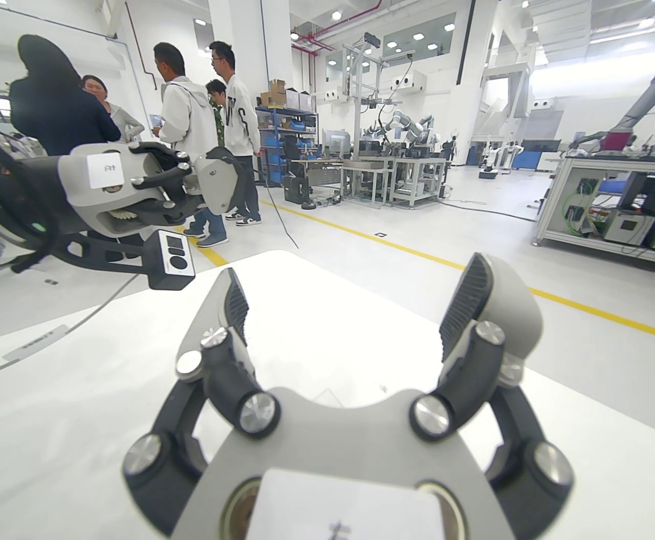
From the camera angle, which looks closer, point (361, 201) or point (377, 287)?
point (377, 287)

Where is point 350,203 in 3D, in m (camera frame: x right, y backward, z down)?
(0.065, -4.286, -0.928)

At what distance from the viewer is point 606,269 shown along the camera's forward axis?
6.899 feet

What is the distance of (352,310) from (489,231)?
124.26 inches

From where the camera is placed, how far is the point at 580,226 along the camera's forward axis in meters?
2.359

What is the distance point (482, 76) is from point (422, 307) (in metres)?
6.707

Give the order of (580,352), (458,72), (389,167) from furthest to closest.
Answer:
(458,72) > (389,167) > (580,352)

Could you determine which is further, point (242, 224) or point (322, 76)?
point (322, 76)

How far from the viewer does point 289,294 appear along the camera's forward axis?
0.516 metres

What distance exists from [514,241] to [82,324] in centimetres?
341.4

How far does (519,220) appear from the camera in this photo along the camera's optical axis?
3.449m

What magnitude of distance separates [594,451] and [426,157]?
4.378m

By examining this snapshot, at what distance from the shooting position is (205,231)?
101.76 inches

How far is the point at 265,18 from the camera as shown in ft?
13.881

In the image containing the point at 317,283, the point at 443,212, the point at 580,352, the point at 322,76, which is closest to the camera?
the point at 317,283

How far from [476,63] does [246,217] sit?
21.097ft

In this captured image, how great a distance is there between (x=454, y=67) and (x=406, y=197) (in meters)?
4.392

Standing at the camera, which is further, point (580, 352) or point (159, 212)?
point (580, 352)

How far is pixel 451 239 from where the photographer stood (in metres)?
2.753

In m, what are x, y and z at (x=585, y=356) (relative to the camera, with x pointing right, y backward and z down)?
(1.315, -1.260, 0.575)

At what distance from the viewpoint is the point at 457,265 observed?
7.133 ft

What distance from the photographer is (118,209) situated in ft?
0.607

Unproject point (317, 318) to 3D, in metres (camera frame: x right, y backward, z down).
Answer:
(-0.060, -0.452, 0.130)
